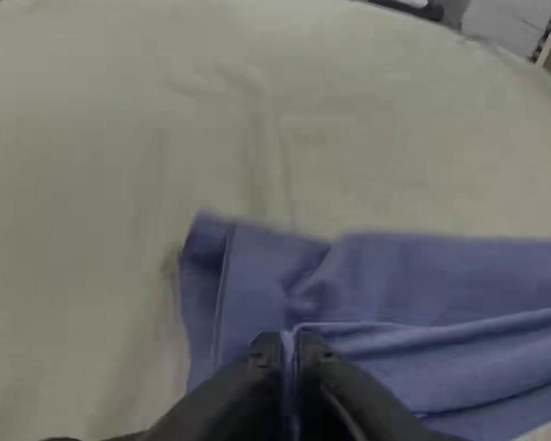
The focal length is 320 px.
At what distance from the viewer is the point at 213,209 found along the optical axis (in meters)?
0.211

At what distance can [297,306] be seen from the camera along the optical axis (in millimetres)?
153

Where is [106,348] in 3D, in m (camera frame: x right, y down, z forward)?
(-0.086, 0.066, 0.142)

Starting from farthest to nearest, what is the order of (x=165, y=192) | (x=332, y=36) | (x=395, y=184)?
1. (x=332, y=36)
2. (x=395, y=184)
3. (x=165, y=192)

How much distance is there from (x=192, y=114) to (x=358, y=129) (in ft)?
0.526

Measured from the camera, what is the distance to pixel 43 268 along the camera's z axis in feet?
0.530

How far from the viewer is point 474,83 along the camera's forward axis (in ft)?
1.610

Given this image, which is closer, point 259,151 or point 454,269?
point 454,269

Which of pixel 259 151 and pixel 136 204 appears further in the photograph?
pixel 259 151

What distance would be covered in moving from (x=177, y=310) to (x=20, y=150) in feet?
0.685

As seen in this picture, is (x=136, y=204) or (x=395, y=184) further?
(x=395, y=184)

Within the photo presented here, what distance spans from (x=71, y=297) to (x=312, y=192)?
17.6cm

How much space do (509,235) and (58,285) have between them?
1.134ft

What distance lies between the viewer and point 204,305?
158 mm

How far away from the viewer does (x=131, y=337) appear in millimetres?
148

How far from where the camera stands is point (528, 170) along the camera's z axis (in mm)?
323

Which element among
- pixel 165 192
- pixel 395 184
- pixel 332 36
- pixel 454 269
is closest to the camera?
pixel 454 269

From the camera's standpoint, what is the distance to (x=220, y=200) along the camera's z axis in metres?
0.217

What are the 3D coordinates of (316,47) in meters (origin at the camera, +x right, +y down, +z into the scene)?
(0.063, -0.265, 0.441)

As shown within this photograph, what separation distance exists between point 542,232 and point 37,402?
416 mm

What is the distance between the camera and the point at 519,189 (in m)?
0.290

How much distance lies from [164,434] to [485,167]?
0.369m

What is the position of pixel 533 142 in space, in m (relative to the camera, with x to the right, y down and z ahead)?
(0.403, -0.117, 0.385)
